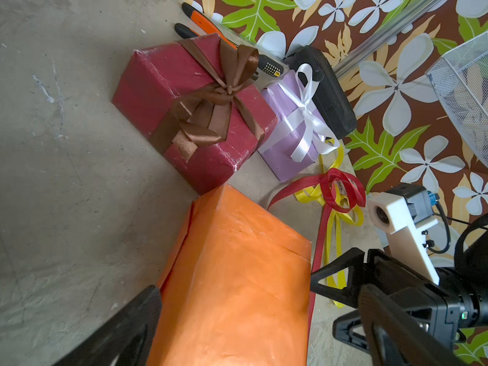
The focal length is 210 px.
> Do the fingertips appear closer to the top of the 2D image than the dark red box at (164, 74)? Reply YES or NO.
NO.
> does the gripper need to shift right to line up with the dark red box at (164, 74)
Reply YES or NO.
NO.
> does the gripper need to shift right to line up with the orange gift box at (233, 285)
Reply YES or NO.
NO.
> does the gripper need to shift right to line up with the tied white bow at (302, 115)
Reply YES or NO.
YES.
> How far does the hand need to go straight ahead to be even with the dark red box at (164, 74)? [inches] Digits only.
5.6
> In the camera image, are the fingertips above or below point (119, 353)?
Above.
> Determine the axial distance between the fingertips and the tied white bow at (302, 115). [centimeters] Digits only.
27.8
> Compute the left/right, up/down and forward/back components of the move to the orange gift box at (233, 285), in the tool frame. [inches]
0.9 left, 2.0 down, 1.8 forward
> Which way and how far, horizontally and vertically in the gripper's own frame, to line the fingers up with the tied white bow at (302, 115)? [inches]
2.5 right, 1.1 up
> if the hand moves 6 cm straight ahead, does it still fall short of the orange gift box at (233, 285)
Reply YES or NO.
NO.
